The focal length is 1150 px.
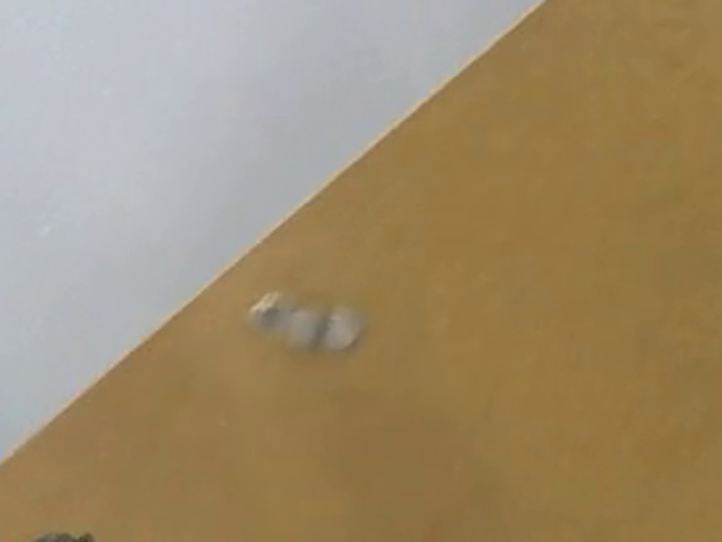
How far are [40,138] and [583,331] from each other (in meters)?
0.43

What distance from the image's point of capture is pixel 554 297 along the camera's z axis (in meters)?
0.24

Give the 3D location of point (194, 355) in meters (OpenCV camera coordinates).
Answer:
(-0.035, 0.018, 0.245)

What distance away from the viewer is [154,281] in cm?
68.9

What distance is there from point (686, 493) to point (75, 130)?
442mm

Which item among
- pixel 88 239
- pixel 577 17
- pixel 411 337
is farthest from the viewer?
pixel 88 239

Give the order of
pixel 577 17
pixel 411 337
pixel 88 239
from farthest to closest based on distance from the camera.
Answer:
pixel 88 239 → pixel 411 337 → pixel 577 17

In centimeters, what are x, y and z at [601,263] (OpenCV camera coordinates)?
(5.1, -0.1, 23.8)

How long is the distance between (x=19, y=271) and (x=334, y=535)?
1.405 feet

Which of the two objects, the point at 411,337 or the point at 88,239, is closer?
the point at 411,337

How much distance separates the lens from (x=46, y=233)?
64.3cm

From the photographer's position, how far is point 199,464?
254mm

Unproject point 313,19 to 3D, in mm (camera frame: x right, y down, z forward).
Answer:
(-25, -135, 652)

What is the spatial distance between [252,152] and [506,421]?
1.459 ft

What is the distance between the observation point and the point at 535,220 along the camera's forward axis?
0.771 ft

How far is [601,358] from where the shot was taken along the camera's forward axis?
24.7cm

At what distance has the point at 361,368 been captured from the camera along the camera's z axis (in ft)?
0.81

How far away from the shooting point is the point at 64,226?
645mm

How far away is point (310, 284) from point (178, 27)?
410 mm

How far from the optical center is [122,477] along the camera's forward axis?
0.25 m

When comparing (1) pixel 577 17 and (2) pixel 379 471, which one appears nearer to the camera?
(1) pixel 577 17

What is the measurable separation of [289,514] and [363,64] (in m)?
0.45
